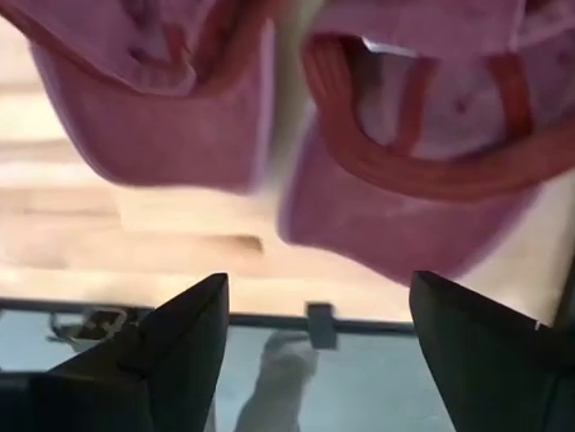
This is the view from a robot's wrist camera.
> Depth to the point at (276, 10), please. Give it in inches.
about 9.6 in
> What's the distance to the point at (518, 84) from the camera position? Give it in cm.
about 26.2 cm
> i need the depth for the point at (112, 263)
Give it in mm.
about 407 mm
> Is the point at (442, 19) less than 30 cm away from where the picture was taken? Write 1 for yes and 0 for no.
1
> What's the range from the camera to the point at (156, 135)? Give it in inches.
about 11.9 in
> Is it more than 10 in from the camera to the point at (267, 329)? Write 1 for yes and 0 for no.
1
